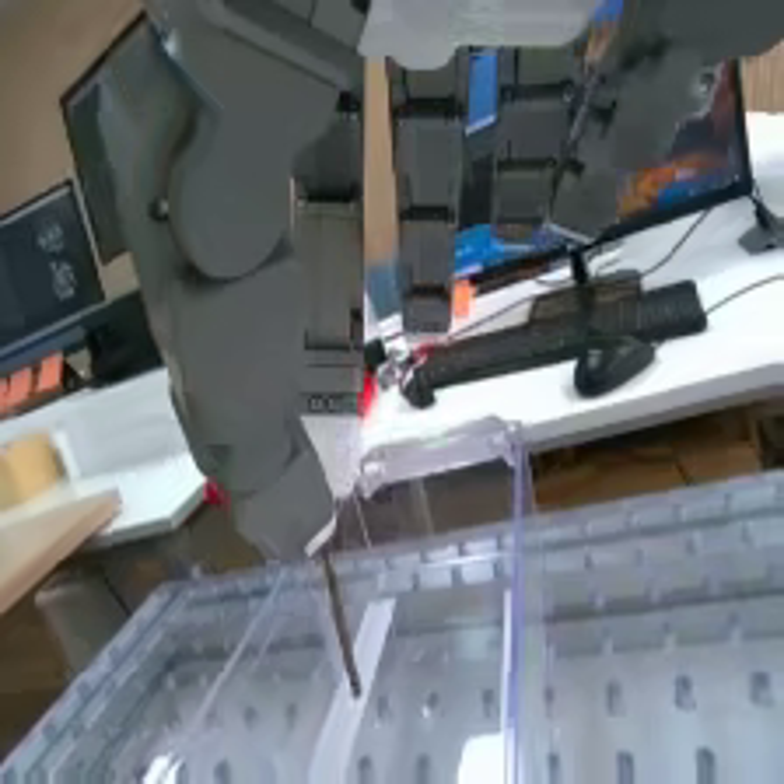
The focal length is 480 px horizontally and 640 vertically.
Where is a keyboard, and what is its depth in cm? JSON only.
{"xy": [666, 313], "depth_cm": 65.8}
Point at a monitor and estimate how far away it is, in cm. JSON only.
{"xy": [47, 264], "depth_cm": 139.1}
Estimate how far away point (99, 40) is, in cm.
265.8
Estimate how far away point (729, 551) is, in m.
0.23
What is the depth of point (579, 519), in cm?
28.3
